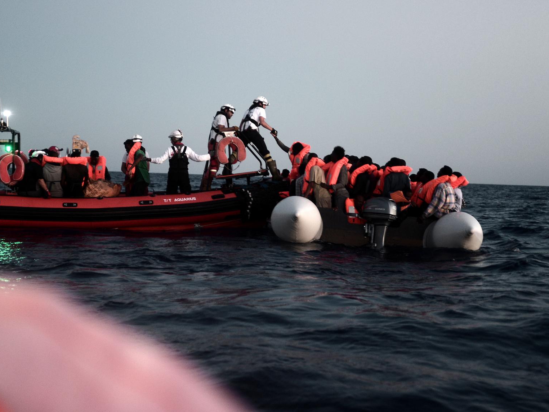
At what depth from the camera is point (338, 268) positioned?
26.0 feet

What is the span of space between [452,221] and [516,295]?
2.88 meters

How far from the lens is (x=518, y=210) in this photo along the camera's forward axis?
27048mm

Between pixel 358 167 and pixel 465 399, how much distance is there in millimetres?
7962

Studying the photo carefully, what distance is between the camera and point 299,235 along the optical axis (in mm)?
10024

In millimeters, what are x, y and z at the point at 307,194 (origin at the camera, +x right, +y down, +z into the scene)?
(663, -236, 10733)

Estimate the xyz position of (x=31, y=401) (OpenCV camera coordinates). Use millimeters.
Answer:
(-805, 647, 1713)

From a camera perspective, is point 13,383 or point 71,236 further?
point 71,236

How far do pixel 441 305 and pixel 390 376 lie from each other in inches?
92.2

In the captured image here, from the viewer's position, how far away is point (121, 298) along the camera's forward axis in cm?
545

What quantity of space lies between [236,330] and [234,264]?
3389mm

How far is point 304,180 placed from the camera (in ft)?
35.5

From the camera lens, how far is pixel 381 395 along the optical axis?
3297mm

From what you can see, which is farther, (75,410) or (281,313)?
(281,313)

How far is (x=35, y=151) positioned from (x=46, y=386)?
422 inches

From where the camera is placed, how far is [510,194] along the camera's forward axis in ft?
229

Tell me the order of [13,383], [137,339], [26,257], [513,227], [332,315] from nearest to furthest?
[13,383] → [137,339] → [332,315] → [26,257] → [513,227]

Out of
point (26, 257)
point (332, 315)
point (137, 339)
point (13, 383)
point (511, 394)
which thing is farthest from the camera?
point (26, 257)

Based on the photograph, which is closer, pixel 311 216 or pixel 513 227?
pixel 311 216

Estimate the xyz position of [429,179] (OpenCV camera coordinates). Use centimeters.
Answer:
(294, -51, 1004)

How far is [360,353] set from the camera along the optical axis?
13.4ft

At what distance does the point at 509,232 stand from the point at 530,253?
498 cm

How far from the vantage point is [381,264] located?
8519 millimetres
